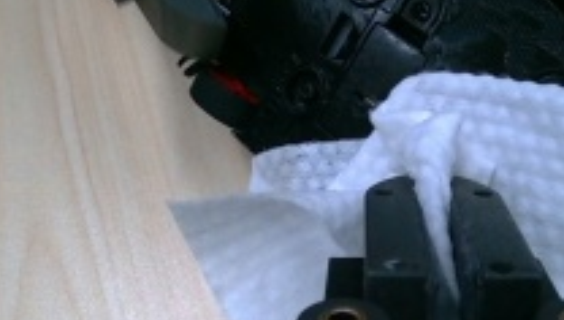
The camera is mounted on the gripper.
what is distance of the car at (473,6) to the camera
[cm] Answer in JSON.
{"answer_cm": 9.9}

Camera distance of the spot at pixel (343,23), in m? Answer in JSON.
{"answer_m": 0.141}

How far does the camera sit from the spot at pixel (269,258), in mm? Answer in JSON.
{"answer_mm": 101}

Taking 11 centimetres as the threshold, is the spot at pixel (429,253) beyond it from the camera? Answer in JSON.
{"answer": false}

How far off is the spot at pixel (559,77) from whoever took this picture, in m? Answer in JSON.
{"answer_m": 0.089}

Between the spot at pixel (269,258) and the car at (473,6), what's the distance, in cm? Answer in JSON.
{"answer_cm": 5.6}

